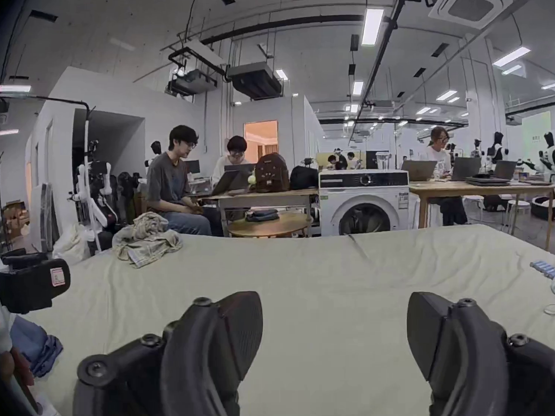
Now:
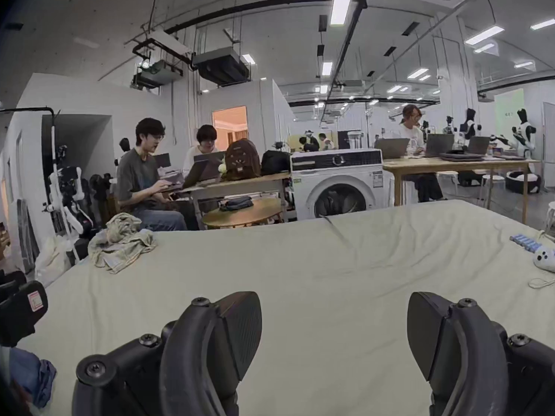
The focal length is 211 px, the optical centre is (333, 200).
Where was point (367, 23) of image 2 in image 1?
[397, 43]
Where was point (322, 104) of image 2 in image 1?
[351, 123]
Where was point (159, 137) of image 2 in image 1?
[192, 144]
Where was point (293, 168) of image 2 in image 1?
[320, 185]
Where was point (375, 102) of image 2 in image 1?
[404, 123]
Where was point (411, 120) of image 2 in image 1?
[439, 142]
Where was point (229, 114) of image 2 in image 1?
[260, 127]
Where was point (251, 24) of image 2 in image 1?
[285, 41]
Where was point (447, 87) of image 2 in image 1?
[475, 109]
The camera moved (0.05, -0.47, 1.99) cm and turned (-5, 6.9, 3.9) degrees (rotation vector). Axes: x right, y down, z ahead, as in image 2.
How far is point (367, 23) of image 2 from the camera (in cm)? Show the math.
Same point in image 1: (397, 43)
Lens distortion: too large to triangulate
Depth ≈ 503.8 cm
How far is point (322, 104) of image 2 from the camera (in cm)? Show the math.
Same point in image 1: (351, 123)
Lens distortion: too large to triangulate
Depth ≈ 730.4 cm
